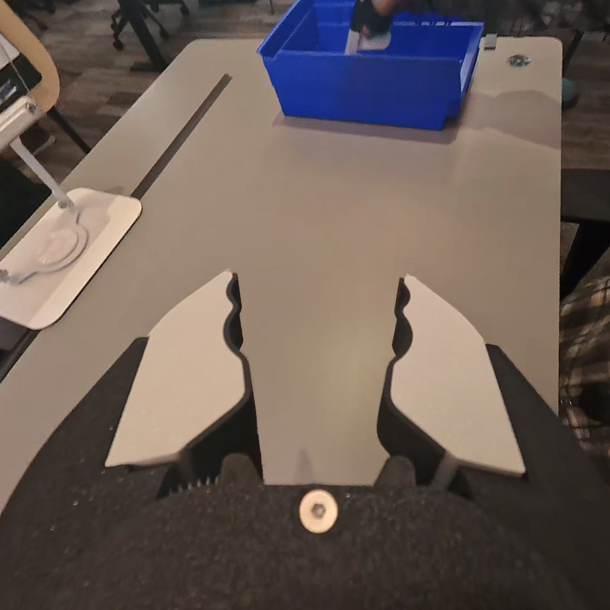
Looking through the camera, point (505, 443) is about 0.062 m away.
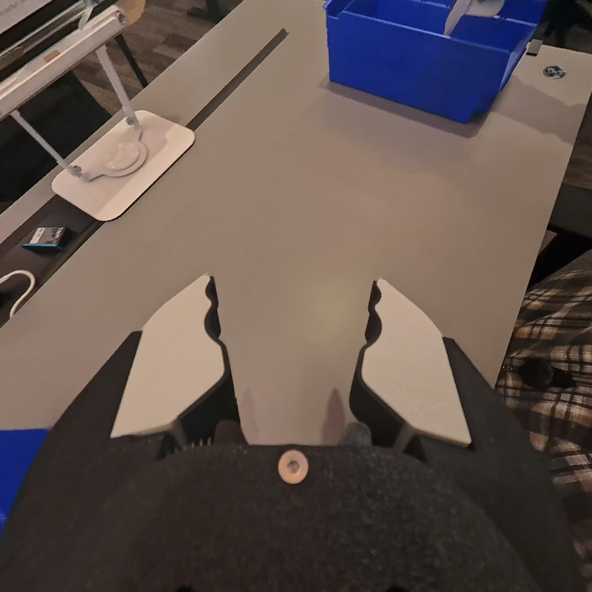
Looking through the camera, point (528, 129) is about 0.400 m away.
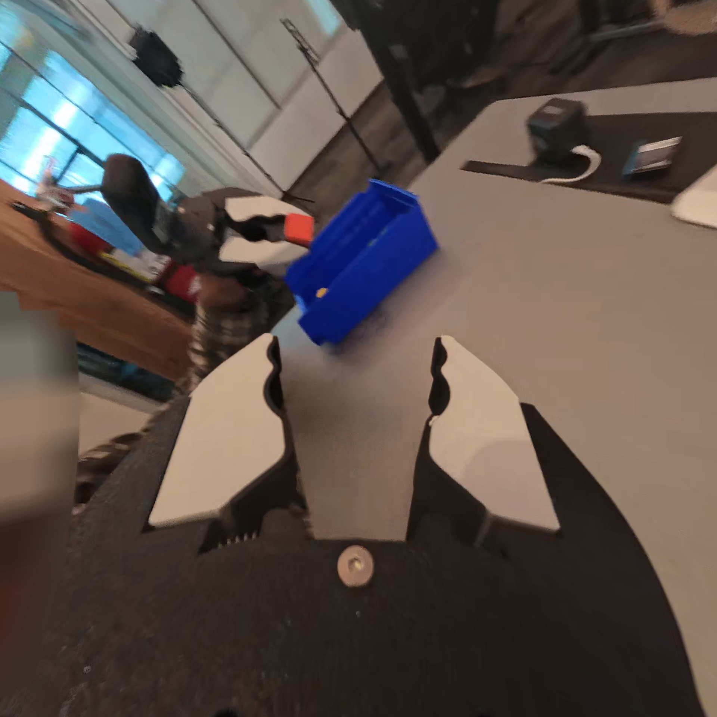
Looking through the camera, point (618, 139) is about 0.410 m away.
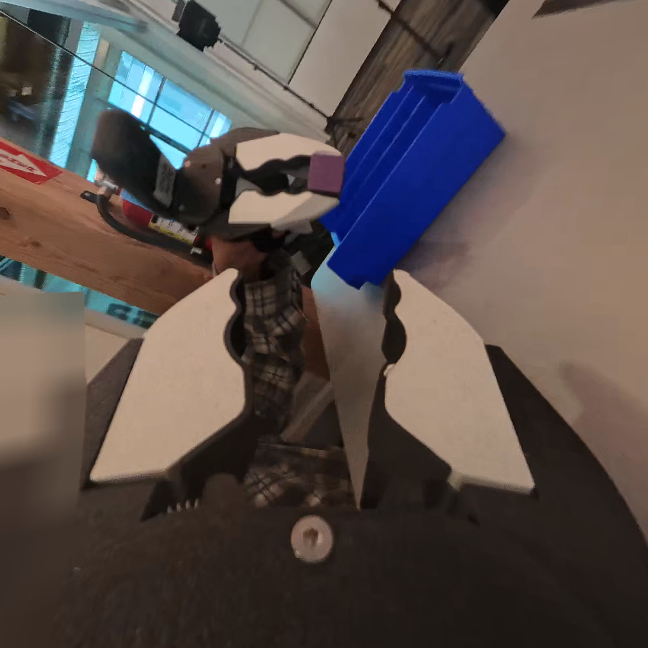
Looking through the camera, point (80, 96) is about 3.570 m away.
